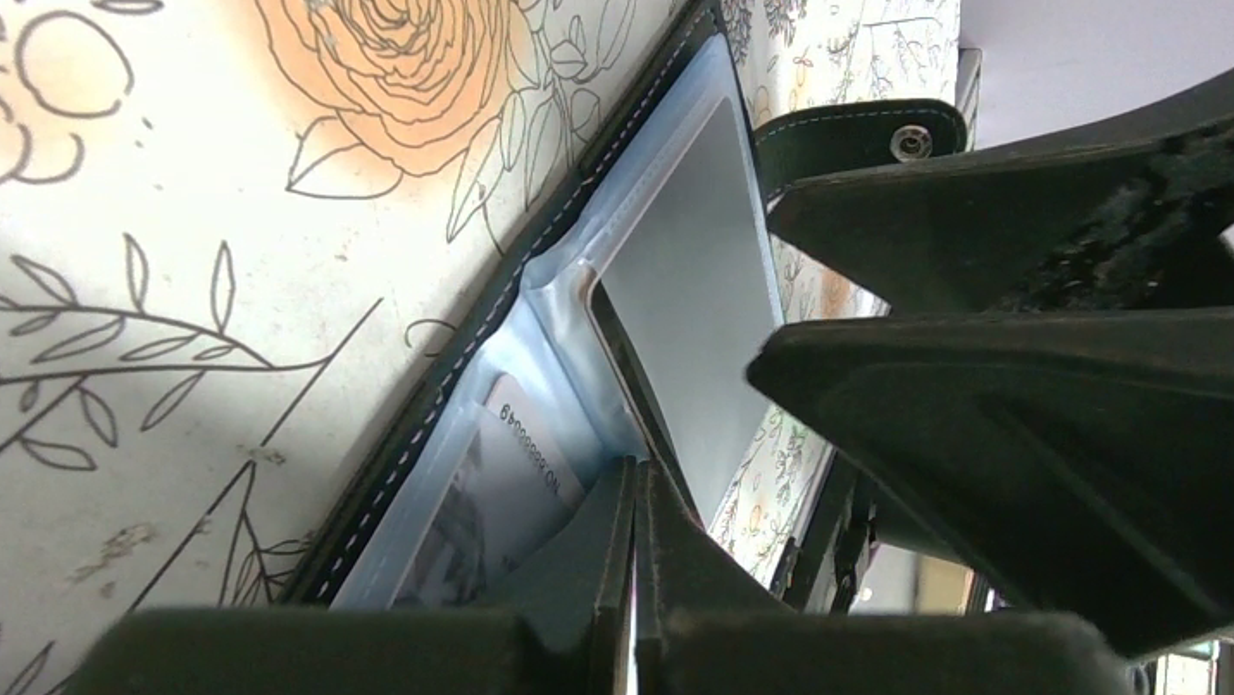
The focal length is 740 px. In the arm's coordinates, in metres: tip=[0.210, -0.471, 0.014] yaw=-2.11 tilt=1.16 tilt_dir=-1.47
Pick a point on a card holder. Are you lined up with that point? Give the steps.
Card holder: at (407, 547)
Spot straight below the gripper: (635, 466)
Gap right in the image ≈ -0.060 m
Gap up in the image ≈ 0.012 m (measured parallel to the ground, though from here the point appears below the landing spot)
Image right, in the arm's axes = (cos(yaw), sin(yaw)) = (cos(-2.11), sin(-2.11)) = (-0.513, -0.858)
Image up, in the arm's axes = (-sin(yaw), cos(yaw)) = (0.858, -0.513)
Move = gap right × image right + gap up × image up = -0.060 × (-0.513, -0.858) + 0.012 × (0.858, -0.513) = (0.041, 0.045) m
New position = tip + move = (0.210, -0.471) + (0.041, 0.045) = (0.251, -0.426) m
Distance to move = √(0.041² + 0.045²) = 0.061 m
Lined up (within 0.02 m)? 0.061 ≥ 0.02, so no
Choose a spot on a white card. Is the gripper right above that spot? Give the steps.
White card: at (507, 404)
Spot straight below the gripper: (635, 466)
Gap right in the image ≈ -0.038 m
Gap up in the image ≈ 0.025 m
Image right, in the arm's axes = (cos(yaw), sin(yaw)) = (cos(-2.11), sin(-2.11)) = (-0.513, -0.858)
Image up, in the arm's axes = (-sin(yaw), cos(yaw)) = (0.858, -0.513)
Move = gap right × image right + gap up × image up = -0.038 × (-0.513, -0.858) + 0.025 × (0.858, -0.513) = (0.041, 0.020) m
New position = tip + move = (0.210, -0.471) + (0.041, 0.020) = (0.251, -0.451) m
Distance to move = √(0.041² + 0.020²) = 0.046 m
Lined up (within 0.02 m)? 0.046 ≥ 0.02, so no
